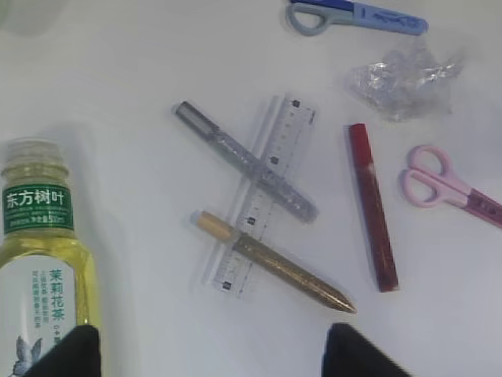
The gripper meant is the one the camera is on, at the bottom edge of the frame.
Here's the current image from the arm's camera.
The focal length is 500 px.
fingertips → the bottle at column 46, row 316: 17.7 cm
